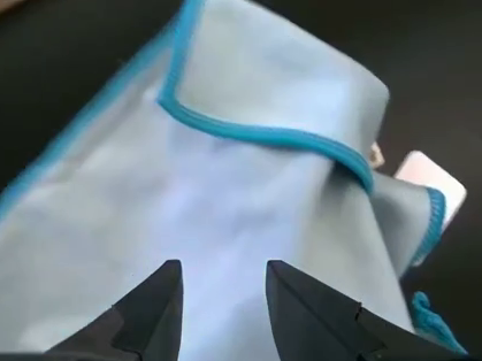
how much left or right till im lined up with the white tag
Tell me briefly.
For the white tag: 104 millimeters to the right.

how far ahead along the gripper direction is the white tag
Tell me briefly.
Estimated 85 millimeters.

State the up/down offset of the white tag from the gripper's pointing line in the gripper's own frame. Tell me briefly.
10 millimeters up relative to the gripper axis.

